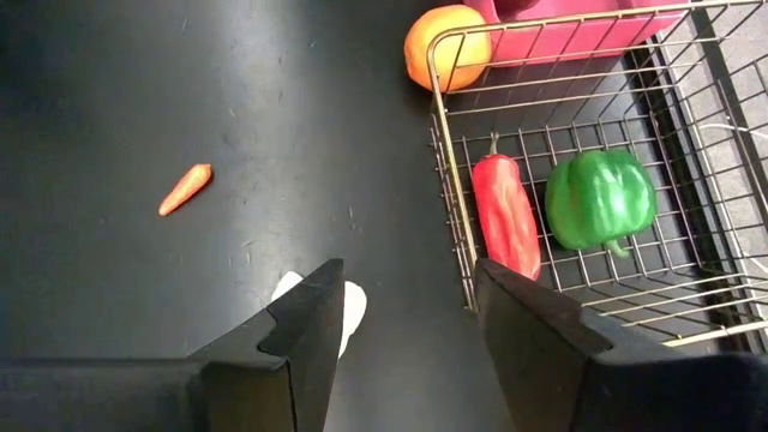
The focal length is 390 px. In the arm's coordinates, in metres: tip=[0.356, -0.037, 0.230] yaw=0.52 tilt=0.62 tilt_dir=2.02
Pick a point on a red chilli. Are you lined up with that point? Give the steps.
Red chilli: pixel (508, 216)
Where the gripper would land if lowered straight down: (381, 306)
Offset right in the picture: about 0.104 m
Offset up in the picture: about 0.072 m
Picture right, in the arm's axes = (cos(yaw), sin(yaw)) = (cos(0.52), sin(0.52)) = (0.868, 0.497)
Picture up, in the arm's axes = (-sin(yaw), cos(yaw)) = (-0.497, 0.868)
Move = offset right * picture right + offset up * picture up = 0.104 * (0.868, 0.497) + 0.072 * (-0.497, 0.868) = (0.054, 0.114) m
Goal = tip + move = (0.356, -0.037) + (0.054, 0.114) = (0.410, 0.077) m
Distance to move = sqrt(0.054^2 + 0.114^2) = 0.126 m
Lined up (within 0.02 m)? 0.126 >= 0.02, so no
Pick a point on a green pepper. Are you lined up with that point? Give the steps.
Green pepper: pixel (599, 197)
Where the gripper would land if lowered straight down: (381, 306)
Offset right in the picture: about 0.162 m
Offset up in the picture: about 0.078 m
Picture right, in the arm's axes = (cos(yaw), sin(yaw)) = (cos(0.52), sin(0.52)) = (0.868, 0.497)
Picture up, in the arm's axes = (-sin(yaw), cos(yaw)) = (-0.497, 0.868)
Move = offset right * picture right + offset up * picture up = 0.162 * (0.868, 0.497) + 0.078 * (-0.497, 0.868) = (0.102, 0.148) m
Goal = tip + move = (0.356, -0.037) + (0.102, 0.148) = (0.458, 0.111) m
Distance to move = sqrt(0.102^2 + 0.148^2) = 0.180 m
Lined up (within 0.02 m)? 0.180 >= 0.02, so no
